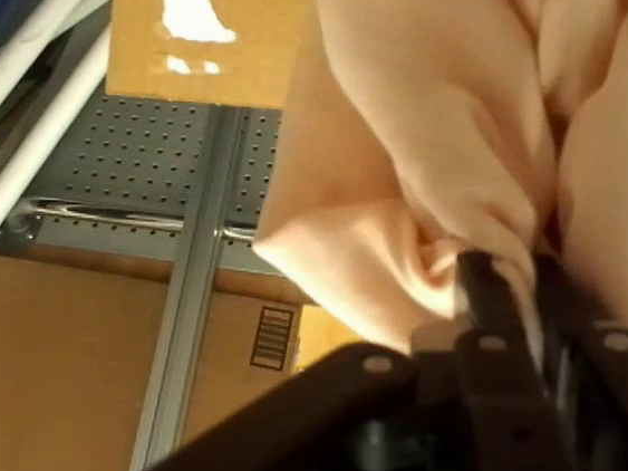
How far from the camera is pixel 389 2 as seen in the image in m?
0.16

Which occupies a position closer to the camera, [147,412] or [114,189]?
[147,412]

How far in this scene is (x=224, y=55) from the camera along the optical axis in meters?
0.41

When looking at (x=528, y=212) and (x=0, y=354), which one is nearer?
(x=528, y=212)

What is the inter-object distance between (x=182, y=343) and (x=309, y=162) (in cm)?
76.2

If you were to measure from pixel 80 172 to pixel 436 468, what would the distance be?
3.499 feet

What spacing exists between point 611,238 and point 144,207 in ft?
3.23

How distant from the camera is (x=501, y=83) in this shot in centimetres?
16.1

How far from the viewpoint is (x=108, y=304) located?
3.286 feet

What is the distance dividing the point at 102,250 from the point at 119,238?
2.7 cm

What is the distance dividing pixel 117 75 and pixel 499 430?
35.3 cm

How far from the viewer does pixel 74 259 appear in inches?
41.46

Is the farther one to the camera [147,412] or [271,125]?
[271,125]

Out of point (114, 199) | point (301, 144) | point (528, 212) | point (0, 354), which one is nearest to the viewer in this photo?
point (528, 212)

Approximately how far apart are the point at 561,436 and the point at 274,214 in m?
0.09

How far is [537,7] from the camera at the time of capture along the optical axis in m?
0.16

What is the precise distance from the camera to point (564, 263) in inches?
6.22

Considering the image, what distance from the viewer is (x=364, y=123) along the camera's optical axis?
6.68 inches

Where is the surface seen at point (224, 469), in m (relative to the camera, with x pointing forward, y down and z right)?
(0.099, 0.028, -0.010)

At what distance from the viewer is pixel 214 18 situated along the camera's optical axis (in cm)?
40.4

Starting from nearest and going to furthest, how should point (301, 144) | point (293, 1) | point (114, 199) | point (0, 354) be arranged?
1. point (301, 144)
2. point (293, 1)
3. point (0, 354)
4. point (114, 199)

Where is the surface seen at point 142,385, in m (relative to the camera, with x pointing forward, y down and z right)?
(0.942, 0.168, -0.192)

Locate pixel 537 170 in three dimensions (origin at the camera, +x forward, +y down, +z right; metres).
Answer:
(0.158, -0.013, 0.044)
